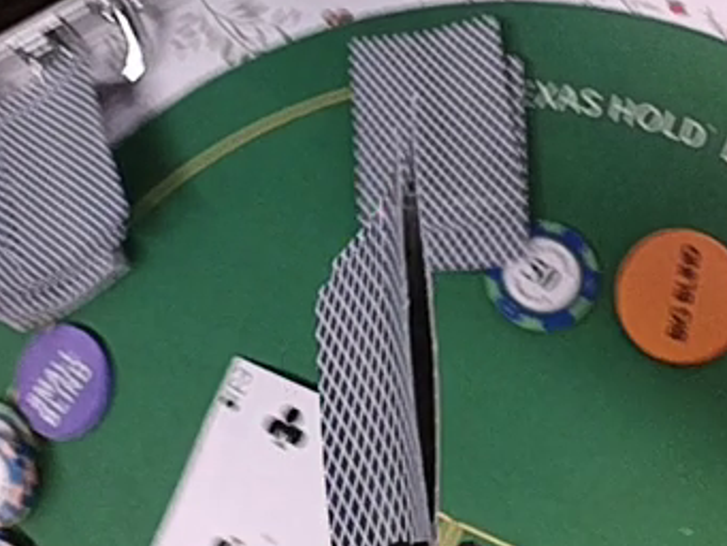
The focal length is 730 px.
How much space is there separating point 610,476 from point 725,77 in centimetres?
16.4

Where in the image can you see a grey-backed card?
(367, 395)

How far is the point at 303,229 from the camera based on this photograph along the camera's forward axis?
279 millimetres

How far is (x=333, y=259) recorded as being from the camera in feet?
0.898

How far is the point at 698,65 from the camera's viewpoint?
0.265m

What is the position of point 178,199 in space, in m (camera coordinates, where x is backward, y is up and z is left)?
(-0.295, 0.030, 0.077)

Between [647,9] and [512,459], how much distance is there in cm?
19.3

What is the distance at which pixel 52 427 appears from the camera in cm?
27.4

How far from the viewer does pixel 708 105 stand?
25.9 cm

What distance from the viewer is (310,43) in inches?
11.95

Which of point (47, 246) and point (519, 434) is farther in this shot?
point (47, 246)

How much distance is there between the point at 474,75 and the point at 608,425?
141 mm

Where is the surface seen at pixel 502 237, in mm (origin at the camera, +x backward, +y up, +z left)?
(-257, 12, -50)

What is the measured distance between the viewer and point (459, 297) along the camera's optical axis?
0.851 ft

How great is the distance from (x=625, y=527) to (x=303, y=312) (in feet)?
0.455

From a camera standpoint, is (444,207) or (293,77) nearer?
(444,207)

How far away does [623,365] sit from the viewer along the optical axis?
241 mm

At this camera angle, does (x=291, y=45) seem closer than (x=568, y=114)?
No
